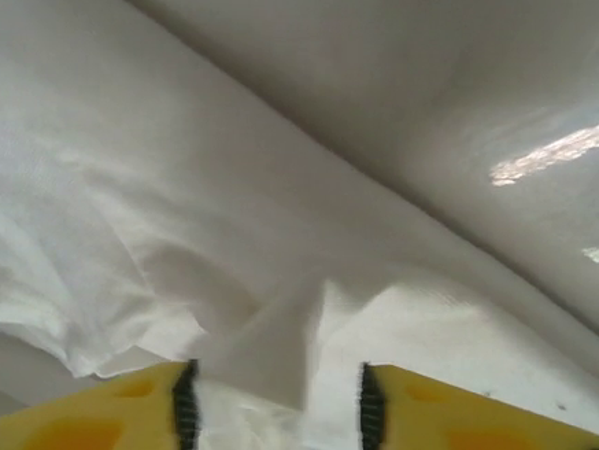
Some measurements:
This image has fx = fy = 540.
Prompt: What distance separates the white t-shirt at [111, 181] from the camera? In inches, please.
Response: 4.7

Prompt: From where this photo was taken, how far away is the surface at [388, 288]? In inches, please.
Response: 4.6

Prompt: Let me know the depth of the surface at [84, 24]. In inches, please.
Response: 3.7

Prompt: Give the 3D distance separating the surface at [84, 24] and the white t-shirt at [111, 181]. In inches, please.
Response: 1.5

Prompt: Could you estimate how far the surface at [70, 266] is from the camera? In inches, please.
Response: 5.9

